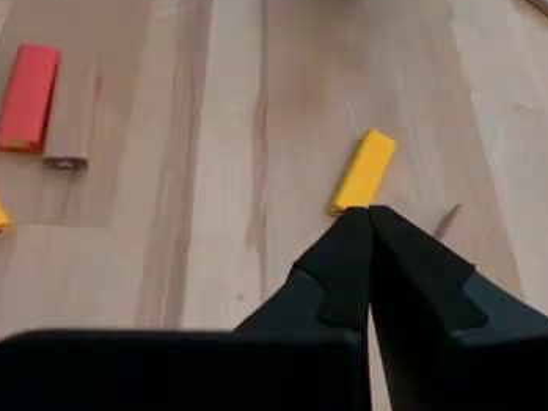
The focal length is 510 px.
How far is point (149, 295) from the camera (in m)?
0.280
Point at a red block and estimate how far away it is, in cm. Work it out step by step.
Position in the image: (21, 127)
Opposite edges: (5, 94), (49, 102)
Span in the image = sqrt((49 - 5)^2 + (102 - 94)^2) = 45 px
Actual span ≈ 2.6 cm
Depth = focal length * actual span / span in the image = 510 * 2.6 / 45 = 29.5 cm
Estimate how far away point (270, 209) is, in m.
0.332
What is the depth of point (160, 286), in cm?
28.4
